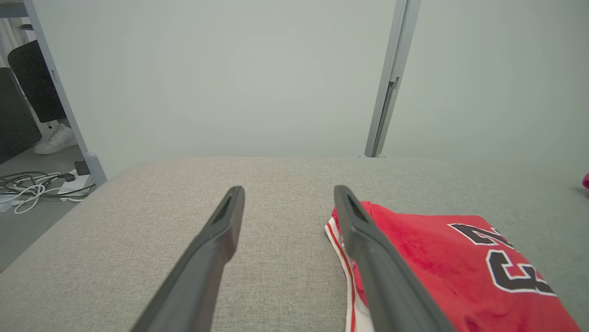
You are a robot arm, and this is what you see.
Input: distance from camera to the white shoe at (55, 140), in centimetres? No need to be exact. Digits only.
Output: 134
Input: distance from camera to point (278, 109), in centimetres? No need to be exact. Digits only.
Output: 76
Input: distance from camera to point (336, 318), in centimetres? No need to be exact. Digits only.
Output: 20
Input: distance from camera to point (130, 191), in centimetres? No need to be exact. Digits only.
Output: 38
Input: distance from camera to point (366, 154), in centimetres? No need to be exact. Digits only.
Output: 86
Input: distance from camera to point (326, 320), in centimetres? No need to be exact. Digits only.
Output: 20
